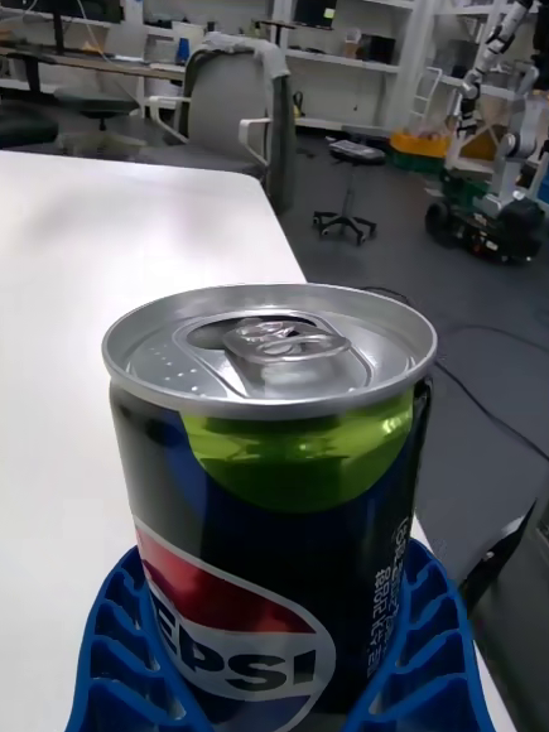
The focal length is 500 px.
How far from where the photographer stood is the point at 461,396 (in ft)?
5.987

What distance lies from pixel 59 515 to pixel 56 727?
80 millimetres

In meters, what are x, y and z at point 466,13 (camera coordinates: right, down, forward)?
(1.664, -3.059, 4.319)

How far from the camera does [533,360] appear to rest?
211.0 cm

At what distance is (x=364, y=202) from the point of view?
149.46 inches

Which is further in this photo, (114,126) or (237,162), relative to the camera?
(114,126)

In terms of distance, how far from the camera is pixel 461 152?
4349 millimetres

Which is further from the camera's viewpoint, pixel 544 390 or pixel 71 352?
pixel 544 390

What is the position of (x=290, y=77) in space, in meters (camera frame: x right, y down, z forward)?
(0.076, -1.326, 2.304)

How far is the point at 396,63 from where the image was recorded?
16.217 ft

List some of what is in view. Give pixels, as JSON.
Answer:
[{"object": "can", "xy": [273, 478]}]

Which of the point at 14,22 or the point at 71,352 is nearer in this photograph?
the point at 71,352

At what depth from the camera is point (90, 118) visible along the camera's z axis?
11.241 ft

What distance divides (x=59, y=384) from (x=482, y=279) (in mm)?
2885

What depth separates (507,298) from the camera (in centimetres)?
262.0

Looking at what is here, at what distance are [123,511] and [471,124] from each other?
12.304 ft

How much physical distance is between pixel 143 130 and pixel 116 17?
0.612 meters

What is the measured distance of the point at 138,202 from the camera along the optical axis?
0.562 metres
